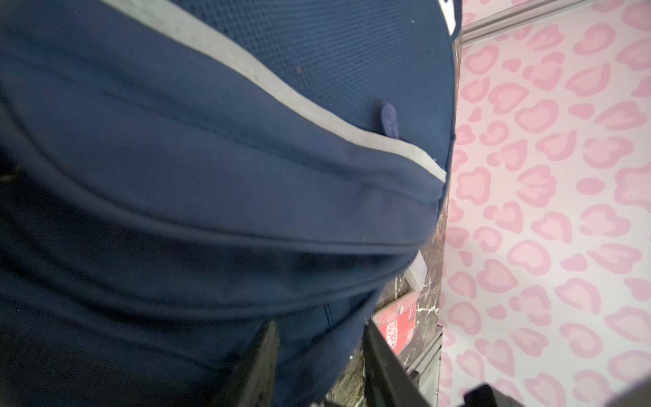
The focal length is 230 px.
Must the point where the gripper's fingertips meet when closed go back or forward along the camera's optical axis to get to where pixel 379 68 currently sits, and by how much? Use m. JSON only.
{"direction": "forward", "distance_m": 0.026}

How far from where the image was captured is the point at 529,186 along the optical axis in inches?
20.63

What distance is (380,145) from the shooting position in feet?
0.394

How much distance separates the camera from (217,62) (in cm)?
6.1

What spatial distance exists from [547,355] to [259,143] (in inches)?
28.68

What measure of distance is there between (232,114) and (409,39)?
13.2cm

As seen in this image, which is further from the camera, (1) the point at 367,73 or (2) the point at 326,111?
(1) the point at 367,73

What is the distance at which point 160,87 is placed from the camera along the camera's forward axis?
0.180ft

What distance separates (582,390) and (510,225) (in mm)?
318

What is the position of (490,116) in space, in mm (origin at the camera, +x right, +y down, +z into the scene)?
(443, -206, 580)

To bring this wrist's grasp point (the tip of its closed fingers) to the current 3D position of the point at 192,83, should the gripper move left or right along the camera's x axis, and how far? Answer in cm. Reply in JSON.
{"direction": "left", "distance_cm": 3.1}

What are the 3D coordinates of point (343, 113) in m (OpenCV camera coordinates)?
(0.012, -0.037, 0.102)

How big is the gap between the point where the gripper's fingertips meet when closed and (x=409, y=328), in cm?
34.5

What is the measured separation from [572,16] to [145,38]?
823mm

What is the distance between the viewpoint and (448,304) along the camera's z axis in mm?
604

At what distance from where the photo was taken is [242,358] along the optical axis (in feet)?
0.237

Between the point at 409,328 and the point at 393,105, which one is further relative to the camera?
the point at 409,328

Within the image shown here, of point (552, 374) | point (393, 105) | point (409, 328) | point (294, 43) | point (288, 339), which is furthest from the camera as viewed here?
point (552, 374)

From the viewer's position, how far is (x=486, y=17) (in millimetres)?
567

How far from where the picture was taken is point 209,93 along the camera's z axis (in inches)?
2.40

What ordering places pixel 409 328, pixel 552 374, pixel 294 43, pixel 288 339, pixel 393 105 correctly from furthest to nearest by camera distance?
pixel 552 374 > pixel 409 328 > pixel 393 105 > pixel 288 339 > pixel 294 43

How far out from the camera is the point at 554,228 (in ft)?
1.618

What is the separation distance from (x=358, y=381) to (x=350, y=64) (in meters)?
0.303

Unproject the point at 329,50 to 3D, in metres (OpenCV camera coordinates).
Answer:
(0.005, -0.057, 0.091)

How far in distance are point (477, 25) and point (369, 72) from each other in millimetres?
706

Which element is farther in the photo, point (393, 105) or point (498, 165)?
point (498, 165)

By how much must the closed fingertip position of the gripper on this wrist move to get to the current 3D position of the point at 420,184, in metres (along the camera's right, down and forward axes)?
(0.073, -0.063, 0.065)
